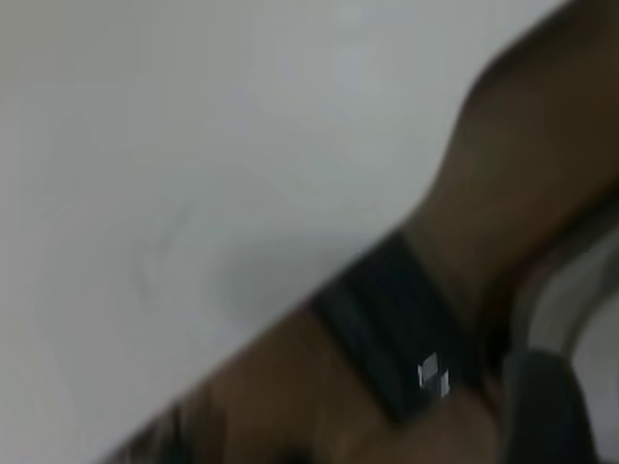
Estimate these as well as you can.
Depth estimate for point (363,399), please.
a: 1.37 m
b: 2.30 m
a: 1.37 m
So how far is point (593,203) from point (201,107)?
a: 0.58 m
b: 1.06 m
b: 1.06 m
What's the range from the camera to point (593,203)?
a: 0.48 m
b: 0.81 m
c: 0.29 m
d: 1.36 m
d: 1.36 m
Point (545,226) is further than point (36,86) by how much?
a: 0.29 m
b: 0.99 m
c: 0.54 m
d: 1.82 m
b: 0.99 m
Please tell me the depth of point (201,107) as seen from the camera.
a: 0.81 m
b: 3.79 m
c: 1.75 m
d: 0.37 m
d: 0.37 m
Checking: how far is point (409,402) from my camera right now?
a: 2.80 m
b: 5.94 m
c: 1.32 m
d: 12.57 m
c: 1.32 m
